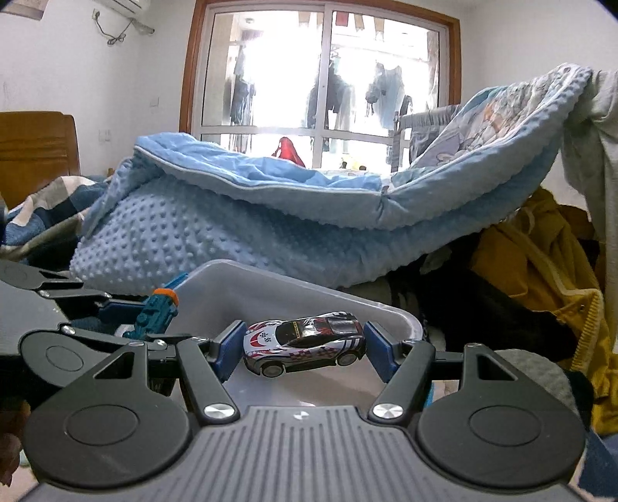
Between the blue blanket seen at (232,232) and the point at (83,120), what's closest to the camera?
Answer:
From the camera's viewpoint, the closer of the blue blanket seen at (232,232) and the point at (83,120) is the blue blanket seen at (232,232).
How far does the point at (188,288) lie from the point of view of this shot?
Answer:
Looking through the camera, the point at (188,288) is about 33.2 centimetres away.
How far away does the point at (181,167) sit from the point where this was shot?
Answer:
In this image, the depth of the point at (181,167) is roughly 39.6 centimetres.
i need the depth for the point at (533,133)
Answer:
Seen from the camera, the point at (533,133) lies at a depth of 26.2 centimetres.
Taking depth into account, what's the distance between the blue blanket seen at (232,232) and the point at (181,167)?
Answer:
The distance separating the blue blanket seen at (232,232) and the point at (181,167) is roughly 13.3 centimetres.
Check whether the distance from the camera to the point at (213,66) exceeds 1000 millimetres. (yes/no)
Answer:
Yes.
